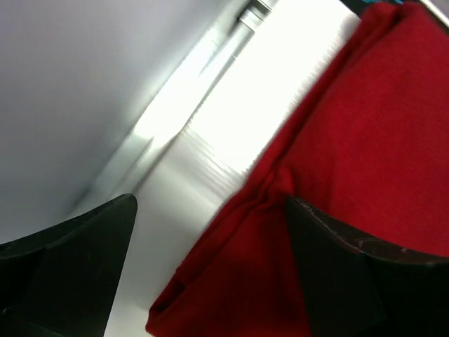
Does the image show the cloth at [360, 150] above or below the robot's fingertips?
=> above
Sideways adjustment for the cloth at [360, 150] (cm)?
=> right by 8.4 centimetres
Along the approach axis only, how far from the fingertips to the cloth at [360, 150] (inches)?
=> 0.9 inches
